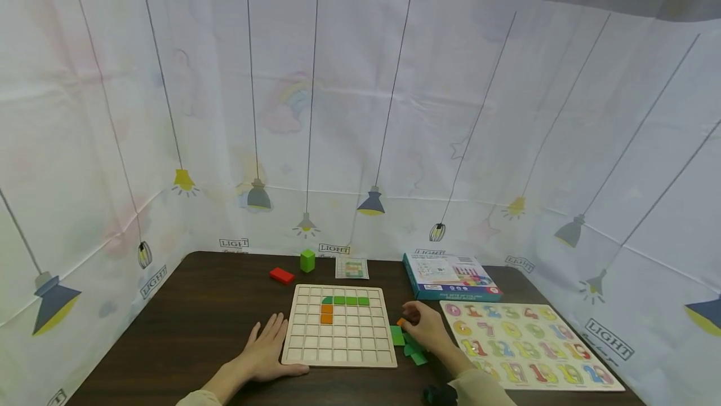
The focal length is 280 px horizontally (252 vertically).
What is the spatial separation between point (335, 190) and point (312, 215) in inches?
4.25

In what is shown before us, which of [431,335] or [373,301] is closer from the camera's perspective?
[431,335]

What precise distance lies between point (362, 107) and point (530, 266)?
702mm

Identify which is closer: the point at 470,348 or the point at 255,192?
the point at 470,348

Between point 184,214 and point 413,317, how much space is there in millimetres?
671

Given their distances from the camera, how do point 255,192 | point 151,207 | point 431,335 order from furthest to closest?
point 255,192
point 151,207
point 431,335

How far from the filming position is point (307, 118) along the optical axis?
2.044ft

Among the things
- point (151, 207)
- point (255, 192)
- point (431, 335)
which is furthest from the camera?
point (255, 192)

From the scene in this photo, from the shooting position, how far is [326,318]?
63.0cm

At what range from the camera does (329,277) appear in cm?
76.8

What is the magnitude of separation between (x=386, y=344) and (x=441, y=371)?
0.372 ft

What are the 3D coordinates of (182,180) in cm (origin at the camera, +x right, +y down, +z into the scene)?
(-43.3, -6.7, 71.5)

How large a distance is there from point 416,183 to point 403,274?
0.296 meters

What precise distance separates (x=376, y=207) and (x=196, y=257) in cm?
55.9

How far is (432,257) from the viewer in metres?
0.828

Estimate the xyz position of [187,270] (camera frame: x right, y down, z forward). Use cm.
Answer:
(-44.5, 20.0, 75.6)

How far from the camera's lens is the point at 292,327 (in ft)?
1.980

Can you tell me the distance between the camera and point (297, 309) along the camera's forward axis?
651mm

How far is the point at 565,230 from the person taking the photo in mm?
724

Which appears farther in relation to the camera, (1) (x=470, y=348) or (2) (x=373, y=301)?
(2) (x=373, y=301)

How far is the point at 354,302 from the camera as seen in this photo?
678mm

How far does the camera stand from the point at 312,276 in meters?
0.767

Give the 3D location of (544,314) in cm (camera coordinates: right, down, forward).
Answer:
(48.0, 30.4, 68.8)
